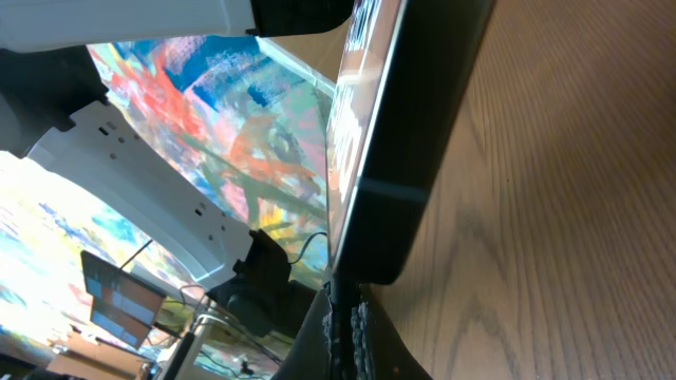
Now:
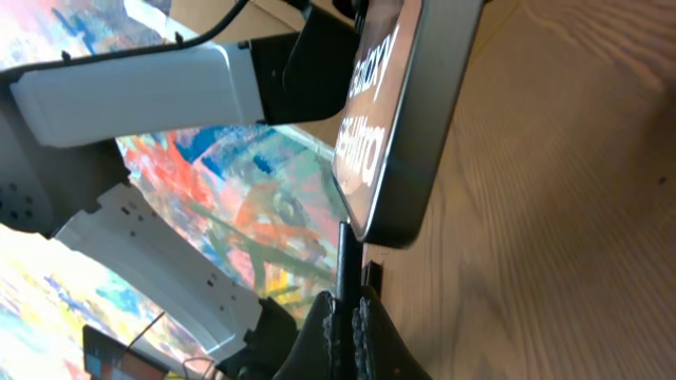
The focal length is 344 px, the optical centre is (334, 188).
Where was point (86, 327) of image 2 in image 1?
[84, 253]
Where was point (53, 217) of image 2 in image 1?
[21, 134]
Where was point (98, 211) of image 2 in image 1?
[73, 130]
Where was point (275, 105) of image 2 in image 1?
[267, 10]
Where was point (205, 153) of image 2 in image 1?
[197, 81]
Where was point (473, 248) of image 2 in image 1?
[474, 188]
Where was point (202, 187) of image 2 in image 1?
[194, 118]
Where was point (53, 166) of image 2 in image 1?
[15, 73]
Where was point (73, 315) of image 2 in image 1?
[71, 240]
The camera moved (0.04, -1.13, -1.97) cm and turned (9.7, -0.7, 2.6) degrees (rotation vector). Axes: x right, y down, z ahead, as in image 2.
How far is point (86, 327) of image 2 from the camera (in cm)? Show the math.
Same point in image 1: (84, 253)
Lens distortion: small
Corrected for the turn = (84, 253) rotated by (-9.7, 0.7, -2.6) degrees = (83, 327)
Shift in x = 83 − 86 = -3 px, too small to triangulate
Depth by eye ≈ 137.2 cm
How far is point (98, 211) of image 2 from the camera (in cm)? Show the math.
Same point in image 1: (73, 130)
Lens distortion: small
Corrected for the turn = (73, 130) rotated by (-9.7, 0.7, -2.6) degrees = (81, 201)
Shift in x = 81 − 98 = -17 px
Pixels from centre = 81 − 334 = -253 px
Depth = (focal length × move right − pixels from centre × move ahead) ÷ shift = (344 × 0.04 − (-253) × (-1.97)) ÷ (-17) = (13.76 − 498.41) ÷ (-17) = -484.65 ÷ (-17) = 28.5 cm
